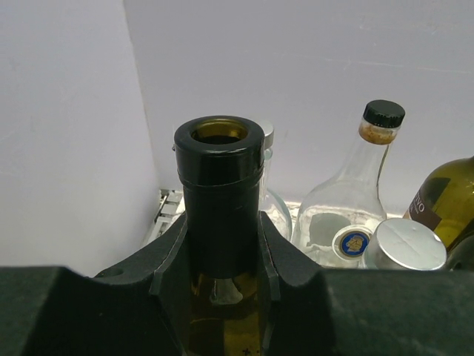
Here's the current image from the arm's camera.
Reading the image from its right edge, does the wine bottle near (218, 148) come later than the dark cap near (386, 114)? Yes
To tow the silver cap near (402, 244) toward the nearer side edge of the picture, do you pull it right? Yes
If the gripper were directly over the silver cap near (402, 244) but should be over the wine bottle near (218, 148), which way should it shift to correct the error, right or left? Left
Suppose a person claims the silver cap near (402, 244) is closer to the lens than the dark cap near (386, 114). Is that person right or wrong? Right
